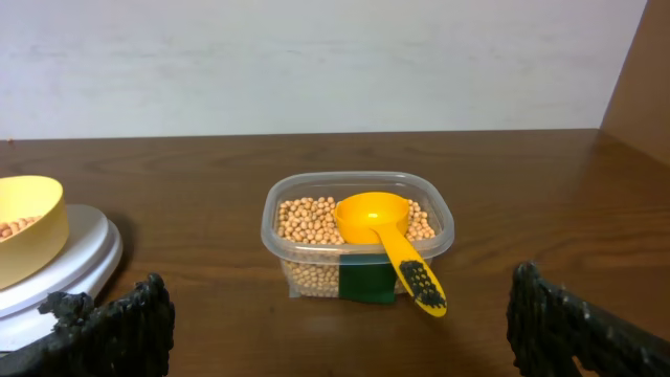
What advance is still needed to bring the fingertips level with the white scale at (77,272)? 15.6 cm.
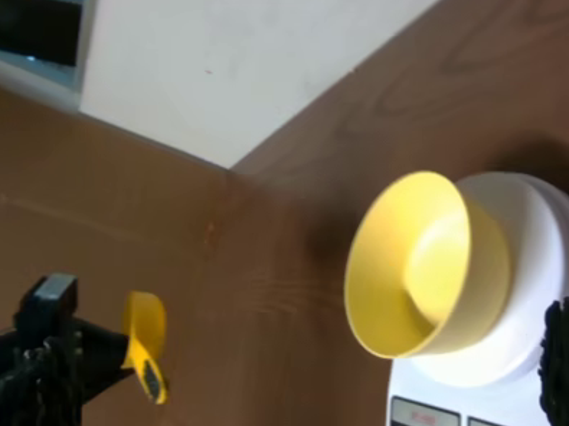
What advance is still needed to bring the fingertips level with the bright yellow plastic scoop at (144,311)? 24.5 cm.
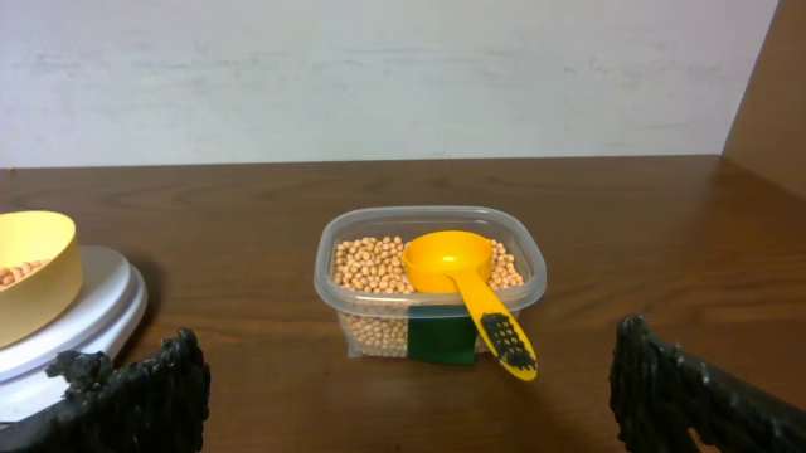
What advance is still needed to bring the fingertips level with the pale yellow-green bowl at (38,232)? 21.6 cm.
